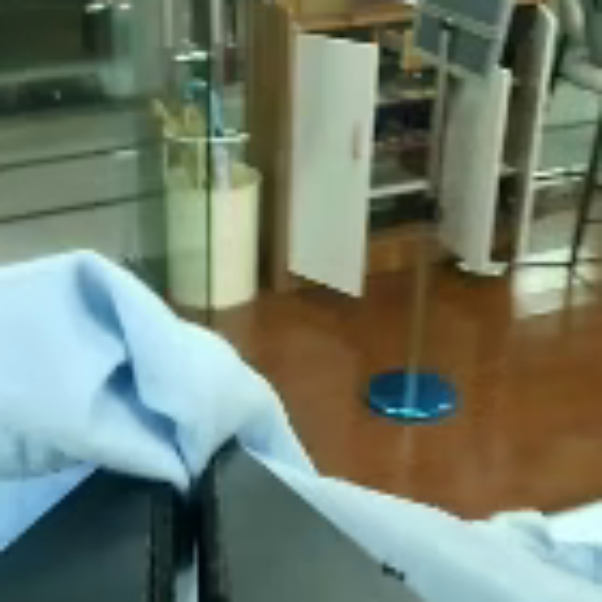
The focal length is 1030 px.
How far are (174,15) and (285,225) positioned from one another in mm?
657

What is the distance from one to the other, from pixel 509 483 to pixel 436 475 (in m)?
0.152

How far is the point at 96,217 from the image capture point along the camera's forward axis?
2.852m

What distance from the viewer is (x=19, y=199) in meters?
2.733

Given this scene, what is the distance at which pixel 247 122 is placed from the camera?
9.450 ft

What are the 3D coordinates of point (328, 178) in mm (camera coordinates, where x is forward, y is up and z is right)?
(2791, 329, 74)

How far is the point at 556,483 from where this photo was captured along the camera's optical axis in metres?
2.241

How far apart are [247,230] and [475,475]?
0.976 metres

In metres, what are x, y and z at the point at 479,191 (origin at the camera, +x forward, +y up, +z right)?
(2.954, 0.307, 0.496)

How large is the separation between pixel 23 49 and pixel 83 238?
0.546 m

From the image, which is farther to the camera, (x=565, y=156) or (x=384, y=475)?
(x=565, y=156)

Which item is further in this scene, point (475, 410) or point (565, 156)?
point (565, 156)

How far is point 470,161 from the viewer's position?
9.662ft

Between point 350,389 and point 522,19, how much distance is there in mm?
1182

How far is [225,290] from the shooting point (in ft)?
9.520

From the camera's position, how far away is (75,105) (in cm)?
272.0

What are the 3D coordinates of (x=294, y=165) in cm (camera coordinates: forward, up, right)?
(284.7, 37.2, -1.8)

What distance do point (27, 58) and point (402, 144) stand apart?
1073 millimetres

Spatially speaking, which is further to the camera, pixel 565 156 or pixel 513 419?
pixel 565 156

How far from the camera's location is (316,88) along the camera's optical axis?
8.907ft

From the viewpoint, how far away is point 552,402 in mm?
2521
